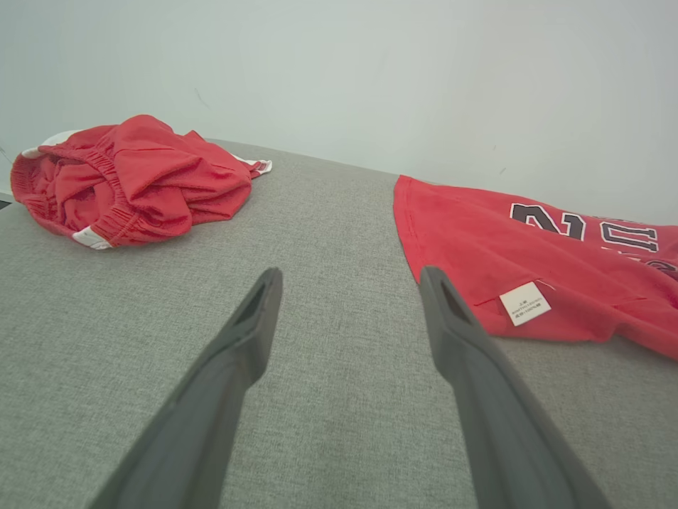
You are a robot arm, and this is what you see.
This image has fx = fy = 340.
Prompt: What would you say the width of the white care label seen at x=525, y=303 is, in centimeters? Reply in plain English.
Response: The width across the white care label seen at x=525, y=303 works out to 2.5 cm.

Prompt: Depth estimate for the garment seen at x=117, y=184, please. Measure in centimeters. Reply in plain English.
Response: Relative to the camera, the garment seen at x=117, y=184 sits at a depth of 27.1 cm.

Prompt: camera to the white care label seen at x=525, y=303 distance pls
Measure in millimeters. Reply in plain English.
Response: Relative to the camera, the white care label seen at x=525, y=303 sits at a depth of 234 mm.

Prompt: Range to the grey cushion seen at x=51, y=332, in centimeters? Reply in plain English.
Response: The estimated depth of the grey cushion seen at x=51, y=332 from the camera is 19.8 cm.

